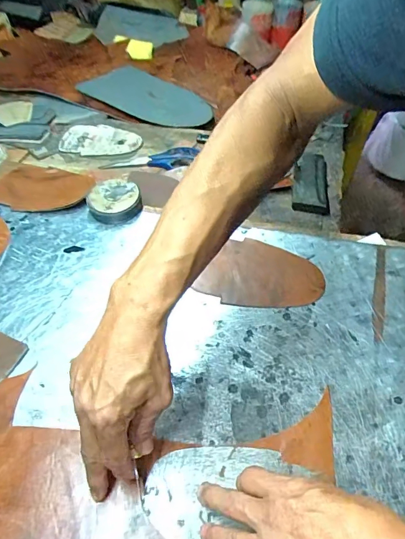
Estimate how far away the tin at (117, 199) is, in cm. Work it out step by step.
Edges: (85, 201), (142, 201)
Physical size ≈ 8.3 cm
Size in pixels = 142 − 85 = 57 px
Focal length ≈ 390 px
Depth = focal length × physical size / size in pixels = 390 × 8.3 / 57 = 56.8 cm
